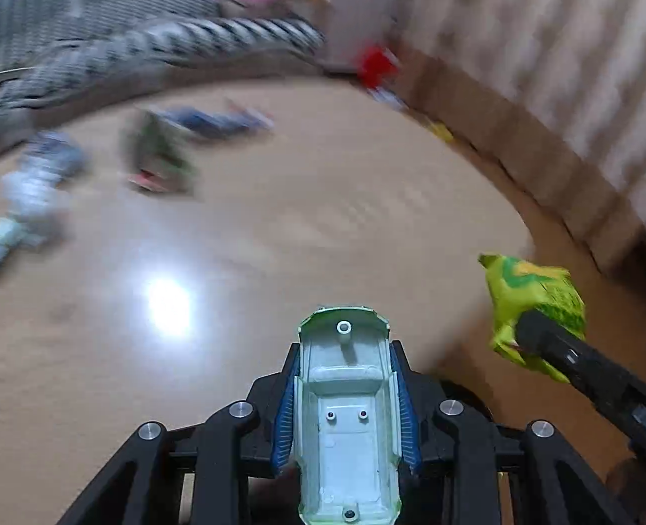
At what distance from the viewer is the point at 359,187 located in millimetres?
335

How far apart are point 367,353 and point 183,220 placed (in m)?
0.217

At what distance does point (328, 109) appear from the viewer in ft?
1.550

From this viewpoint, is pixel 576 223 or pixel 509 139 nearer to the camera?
pixel 576 223

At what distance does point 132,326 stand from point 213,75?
84.6 cm

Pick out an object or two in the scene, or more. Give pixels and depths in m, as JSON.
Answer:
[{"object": "pale plastic toy-car shell", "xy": [348, 421], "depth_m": 0.090}, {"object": "desk", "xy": [291, 231], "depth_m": 0.271}]

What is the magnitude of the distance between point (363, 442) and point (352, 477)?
0.040ft

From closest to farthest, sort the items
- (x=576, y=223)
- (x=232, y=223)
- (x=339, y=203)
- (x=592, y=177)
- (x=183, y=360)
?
(x=183, y=360) → (x=232, y=223) → (x=339, y=203) → (x=592, y=177) → (x=576, y=223)

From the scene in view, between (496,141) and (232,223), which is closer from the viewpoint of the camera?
(232,223)

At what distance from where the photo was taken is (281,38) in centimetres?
80.4

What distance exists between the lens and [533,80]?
118.8 centimetres

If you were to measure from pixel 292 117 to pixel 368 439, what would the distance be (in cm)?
43.7

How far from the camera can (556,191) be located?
4.433 feet

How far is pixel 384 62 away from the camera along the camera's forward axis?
1820 mm

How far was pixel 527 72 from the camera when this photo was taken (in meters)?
1.188

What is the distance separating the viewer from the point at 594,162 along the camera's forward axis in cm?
109.7

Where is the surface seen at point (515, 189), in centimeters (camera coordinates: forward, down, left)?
(150.0, -43.8, -110.4)

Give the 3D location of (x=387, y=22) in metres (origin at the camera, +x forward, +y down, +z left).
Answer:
(1.714, -1.764, -0.430)
